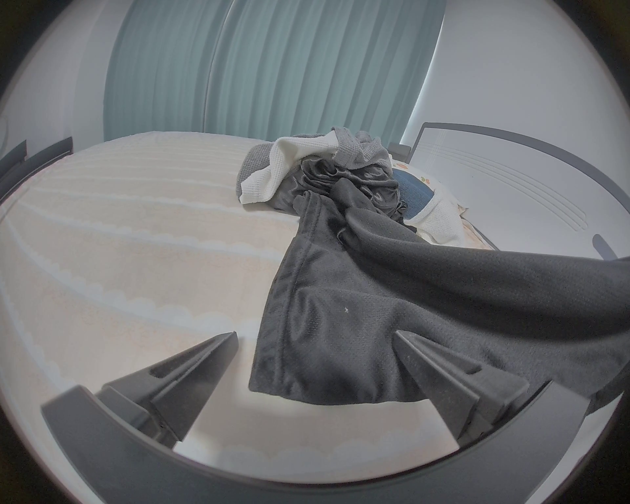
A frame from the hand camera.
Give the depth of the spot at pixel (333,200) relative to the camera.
19.6 centimeters or so.
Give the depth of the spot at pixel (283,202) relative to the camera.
22.2 centimeters or so.
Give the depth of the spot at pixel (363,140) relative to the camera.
24.7 centimeters or so.
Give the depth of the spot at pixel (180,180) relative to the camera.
24.0 centimeters or so.
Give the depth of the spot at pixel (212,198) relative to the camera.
21.6 centimeters or so.
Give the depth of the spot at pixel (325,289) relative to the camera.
12.5 centimeters or so.
